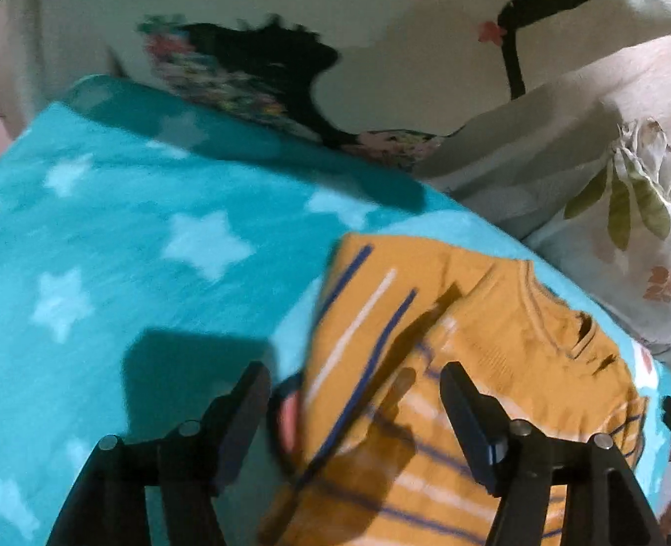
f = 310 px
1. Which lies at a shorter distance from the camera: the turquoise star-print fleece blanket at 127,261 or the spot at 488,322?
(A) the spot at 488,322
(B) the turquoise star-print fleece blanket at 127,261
B
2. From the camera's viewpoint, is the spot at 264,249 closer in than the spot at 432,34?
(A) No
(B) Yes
A
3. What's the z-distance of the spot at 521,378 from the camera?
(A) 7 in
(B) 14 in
A
